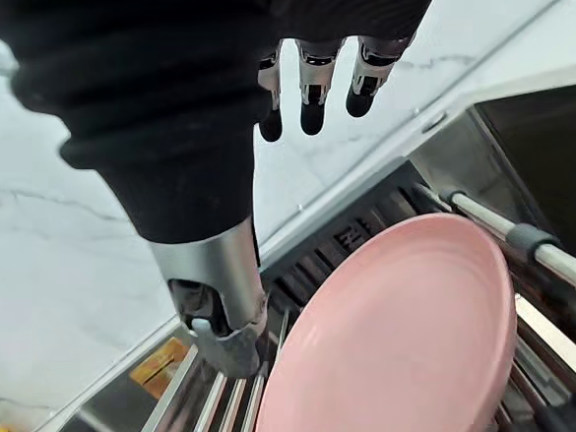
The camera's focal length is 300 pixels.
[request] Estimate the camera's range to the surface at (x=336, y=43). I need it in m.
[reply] 0.116
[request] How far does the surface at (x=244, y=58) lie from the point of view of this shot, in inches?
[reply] 1.8
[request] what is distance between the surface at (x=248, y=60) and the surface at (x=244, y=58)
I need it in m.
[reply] 0.001
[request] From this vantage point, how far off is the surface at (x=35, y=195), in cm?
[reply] 40.6
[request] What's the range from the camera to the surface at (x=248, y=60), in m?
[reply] 0.046
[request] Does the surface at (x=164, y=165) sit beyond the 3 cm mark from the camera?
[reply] yes
